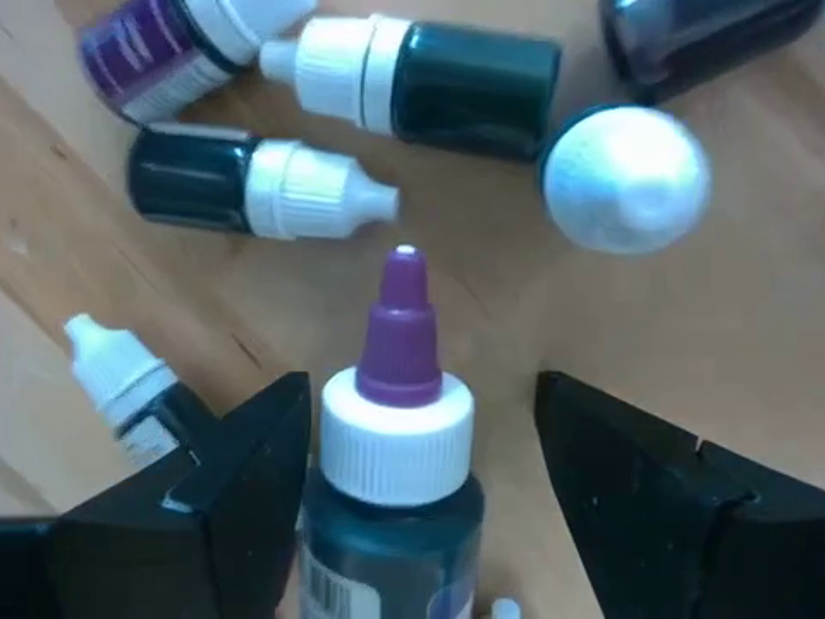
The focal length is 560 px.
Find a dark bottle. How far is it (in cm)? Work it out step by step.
Location: (440, 85)
Endpoints: (261, 55), (550, 103)
Span in pixels = sqrt((550 - 261)**2 + (103 - 55)**2) = 293 px
Actual span ~ 4.6 cm
Distance = focal length * actual span / span in pixels = 560 * 4.6 / 293 = 8.8 cm
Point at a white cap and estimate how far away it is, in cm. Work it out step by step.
Location: (313, 196)
Endpoints: (246, 189), (396, 189)
Span in pixels = 396 - 246 = 150 px
Actual span ~ 2.6 cm
Distance = focal length * actual span / span in pixels = 560 * 2.6 / 150 = 9.7 cm
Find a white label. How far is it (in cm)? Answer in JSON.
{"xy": [200, 76], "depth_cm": 9.7}
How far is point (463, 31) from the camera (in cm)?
8.1
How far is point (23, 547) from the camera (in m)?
0.033
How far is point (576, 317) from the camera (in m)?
0.107
